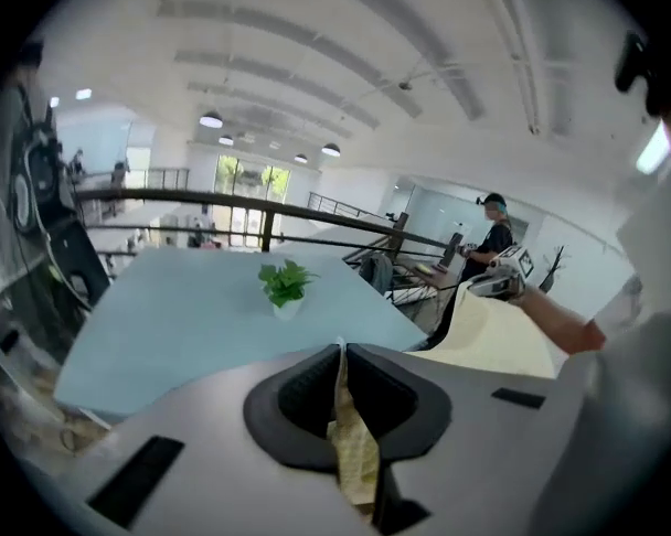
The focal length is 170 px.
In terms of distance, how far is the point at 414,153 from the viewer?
333.6 centimetres

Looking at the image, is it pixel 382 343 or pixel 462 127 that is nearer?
pixel 382 343

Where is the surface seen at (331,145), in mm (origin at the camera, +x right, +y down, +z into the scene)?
(-127, -3299, 3865)

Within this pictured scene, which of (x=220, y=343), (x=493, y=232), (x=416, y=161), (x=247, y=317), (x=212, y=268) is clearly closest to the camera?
(x=220, y=343)

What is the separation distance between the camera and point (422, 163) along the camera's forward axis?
3.21 metres

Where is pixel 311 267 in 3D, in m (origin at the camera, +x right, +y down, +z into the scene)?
(-0.142, -0.003, 0.996)

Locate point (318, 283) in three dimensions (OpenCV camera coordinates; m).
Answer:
(-0.087, 0.081, 0.844)

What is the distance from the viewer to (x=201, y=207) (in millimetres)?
6297

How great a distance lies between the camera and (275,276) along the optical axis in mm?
537

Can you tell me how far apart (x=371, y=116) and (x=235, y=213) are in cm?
698.1

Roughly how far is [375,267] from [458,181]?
3.04 metres

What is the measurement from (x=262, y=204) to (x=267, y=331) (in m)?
0.84

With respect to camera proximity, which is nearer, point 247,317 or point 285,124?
point 247,317

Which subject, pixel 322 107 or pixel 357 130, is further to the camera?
pixel 357 130

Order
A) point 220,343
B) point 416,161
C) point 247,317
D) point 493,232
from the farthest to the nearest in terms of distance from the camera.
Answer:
point 416,161 > point 493,232 > point 247,317 > point 220,343

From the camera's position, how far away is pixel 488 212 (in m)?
1.14

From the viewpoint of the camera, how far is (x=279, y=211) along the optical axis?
1073 millimetres

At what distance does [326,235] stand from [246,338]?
268.6 cm

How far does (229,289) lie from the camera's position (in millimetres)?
605

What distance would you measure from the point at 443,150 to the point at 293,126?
5.07 metres

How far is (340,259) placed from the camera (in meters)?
1.25

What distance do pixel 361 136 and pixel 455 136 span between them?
325.3cm

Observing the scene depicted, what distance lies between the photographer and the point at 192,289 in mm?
533
